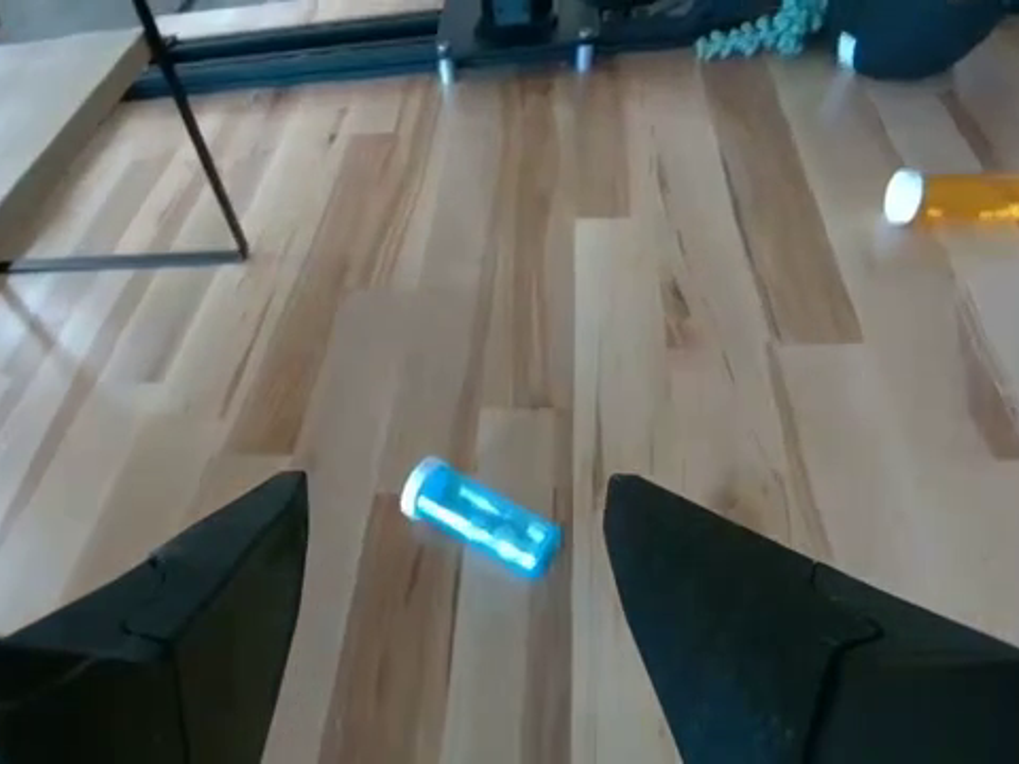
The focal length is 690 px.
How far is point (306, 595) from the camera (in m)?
0.288
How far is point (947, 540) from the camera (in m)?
0.256
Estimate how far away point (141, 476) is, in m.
0.344
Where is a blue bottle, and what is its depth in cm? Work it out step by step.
Position in the image: (442, 499)
Endpoints: (409, 479), (549, 559)
Size in the image = √((549 - 409)² + (559 - 479)²) = 161 px
Physical size ≈ 6.4 cm
Distance = focal length · physical size / size in the image = 690 · 6.4 / 161 = 27.4 cm
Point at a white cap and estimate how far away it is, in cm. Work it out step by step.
Position in the image: (905, 189)
Endpoints: (899, 222), (909, 170)
Size in the image = √((909 - 899)² + (222 - 170)²) = 53 px
Physical size ≈ 2.7 cm
Distance = focal length · physical size / size in the image = 690 · 2.7 / 53 = 35.2 cm
